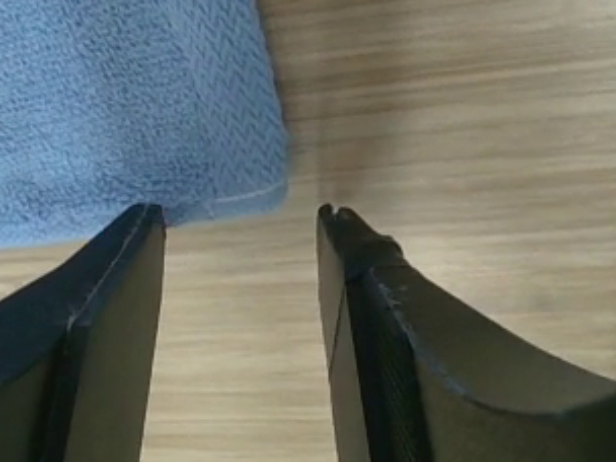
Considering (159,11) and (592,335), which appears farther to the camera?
(592,335)

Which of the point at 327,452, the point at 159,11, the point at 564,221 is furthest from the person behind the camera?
the point at 327,452

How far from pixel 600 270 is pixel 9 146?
0.392 feet

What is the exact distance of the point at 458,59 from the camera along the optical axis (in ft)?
0.442

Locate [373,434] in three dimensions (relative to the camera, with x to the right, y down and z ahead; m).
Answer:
(0.008, 0.024, 0.099)

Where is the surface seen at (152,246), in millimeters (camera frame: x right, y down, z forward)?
(-26, 2, 132)

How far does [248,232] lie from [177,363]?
0.046 m

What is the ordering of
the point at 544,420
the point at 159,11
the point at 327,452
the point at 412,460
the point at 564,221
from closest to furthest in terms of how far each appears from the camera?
the point at 544,420 → the point at 412,460 → the point at 159,11 → the point at 564,221 → the point at 327,452

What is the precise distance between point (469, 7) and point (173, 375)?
0.374ft

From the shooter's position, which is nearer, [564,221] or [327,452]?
[564,221]

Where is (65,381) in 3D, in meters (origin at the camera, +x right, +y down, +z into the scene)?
(-0.024, 0.015, 0.078)

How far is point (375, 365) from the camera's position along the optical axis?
9.8 cm

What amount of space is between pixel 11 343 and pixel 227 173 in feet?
0.246

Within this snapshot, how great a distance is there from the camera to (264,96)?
141 mm

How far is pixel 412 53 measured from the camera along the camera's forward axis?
0.135 m

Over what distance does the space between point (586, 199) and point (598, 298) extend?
0.083 ft

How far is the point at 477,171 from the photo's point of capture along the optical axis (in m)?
0.149

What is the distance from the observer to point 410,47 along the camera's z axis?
0.440 feet

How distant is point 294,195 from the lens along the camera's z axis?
0.157 m

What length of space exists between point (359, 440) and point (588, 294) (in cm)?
7.4

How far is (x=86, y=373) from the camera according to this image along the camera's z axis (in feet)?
0.280

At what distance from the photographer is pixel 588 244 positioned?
15.7cm

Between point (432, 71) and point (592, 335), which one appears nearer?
point (432, 71)
